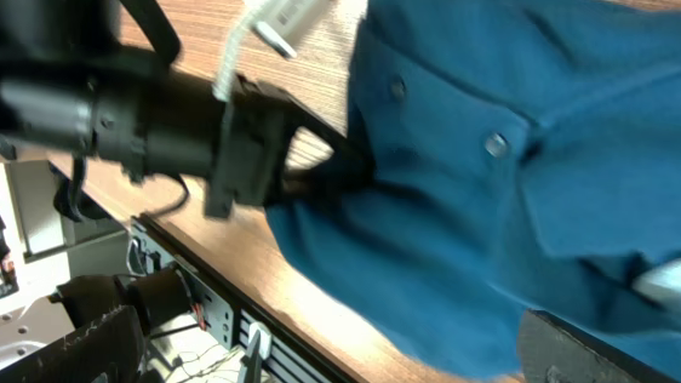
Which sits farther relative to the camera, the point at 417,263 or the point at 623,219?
the point at 417,263

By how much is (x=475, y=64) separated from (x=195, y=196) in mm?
364

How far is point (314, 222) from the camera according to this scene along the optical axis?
0.855 ft

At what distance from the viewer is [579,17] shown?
0.188 m

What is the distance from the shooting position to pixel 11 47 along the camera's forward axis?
15.1cm

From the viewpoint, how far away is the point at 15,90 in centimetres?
16.2

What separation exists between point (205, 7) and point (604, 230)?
1.221 ft

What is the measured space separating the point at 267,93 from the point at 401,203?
10.9 cm

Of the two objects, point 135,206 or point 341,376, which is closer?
point 341,376

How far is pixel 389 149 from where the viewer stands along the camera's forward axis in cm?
26.1

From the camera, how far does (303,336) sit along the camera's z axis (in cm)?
40.7

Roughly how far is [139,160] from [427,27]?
0.172 metres

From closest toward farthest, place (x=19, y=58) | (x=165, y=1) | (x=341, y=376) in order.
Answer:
1. (x=19, y=58)
2. (x=341, y=376)
3. (x=165, y=1)

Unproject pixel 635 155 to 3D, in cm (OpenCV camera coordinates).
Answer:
(13.3, -1.6, 17.5)

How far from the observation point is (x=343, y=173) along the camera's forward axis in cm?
24.8

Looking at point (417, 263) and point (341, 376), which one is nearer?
point (417, 263)

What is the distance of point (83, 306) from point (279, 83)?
288 millimetres

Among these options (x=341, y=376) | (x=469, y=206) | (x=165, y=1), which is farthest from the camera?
(x=165, y=1)

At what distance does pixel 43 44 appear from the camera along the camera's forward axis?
0.151 metres

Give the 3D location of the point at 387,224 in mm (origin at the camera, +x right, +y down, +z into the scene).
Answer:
(30, 21, 252)

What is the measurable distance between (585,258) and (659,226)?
3.8 cm

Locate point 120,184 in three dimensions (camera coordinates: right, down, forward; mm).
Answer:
(-338, -10, 598)

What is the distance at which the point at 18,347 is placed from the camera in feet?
1.057
